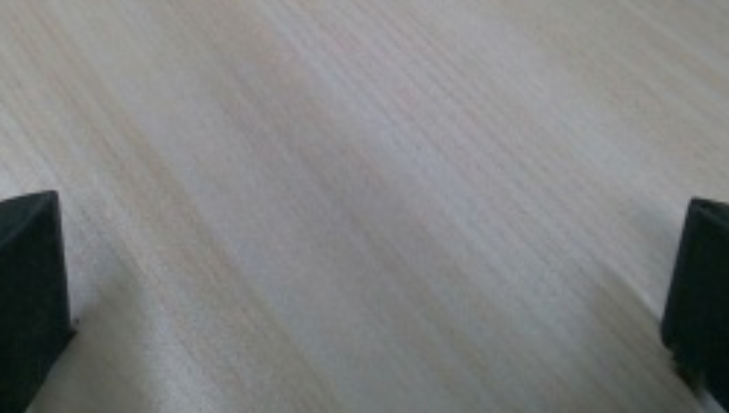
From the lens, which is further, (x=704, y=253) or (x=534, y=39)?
(x=534, y=39)

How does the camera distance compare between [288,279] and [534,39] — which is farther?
[534,39]

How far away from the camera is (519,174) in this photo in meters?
0.111

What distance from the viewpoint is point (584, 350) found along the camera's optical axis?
100mm

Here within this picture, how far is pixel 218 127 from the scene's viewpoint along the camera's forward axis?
0.361 feet

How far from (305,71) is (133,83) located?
3.2 centimetres

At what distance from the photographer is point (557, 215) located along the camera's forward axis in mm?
109

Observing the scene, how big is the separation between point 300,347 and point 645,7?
0.313 ft

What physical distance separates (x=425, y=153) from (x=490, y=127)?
1.3 cm

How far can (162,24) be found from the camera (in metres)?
0.118

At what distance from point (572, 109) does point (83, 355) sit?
92 millimetres

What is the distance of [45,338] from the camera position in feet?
0.247

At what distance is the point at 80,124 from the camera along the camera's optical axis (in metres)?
0.108

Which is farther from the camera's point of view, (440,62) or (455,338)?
(440,62)

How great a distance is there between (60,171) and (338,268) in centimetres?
5.0

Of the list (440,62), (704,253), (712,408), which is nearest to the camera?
(704,253)

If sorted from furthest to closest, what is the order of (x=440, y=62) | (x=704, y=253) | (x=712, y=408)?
(x=440, y=62) > (x=712, y=408) > (x=704, y=253)

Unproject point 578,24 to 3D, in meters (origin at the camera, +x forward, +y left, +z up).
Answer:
(0.127, -0.041, 0.036)

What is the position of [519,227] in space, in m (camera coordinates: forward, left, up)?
(0.107, -0.025, -0.003)

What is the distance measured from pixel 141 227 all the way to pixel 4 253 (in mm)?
34

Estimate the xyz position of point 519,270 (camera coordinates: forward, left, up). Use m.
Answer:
(0.104, -0.024, -0.010)

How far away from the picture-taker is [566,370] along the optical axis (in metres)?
0.098

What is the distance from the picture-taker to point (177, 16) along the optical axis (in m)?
0.119
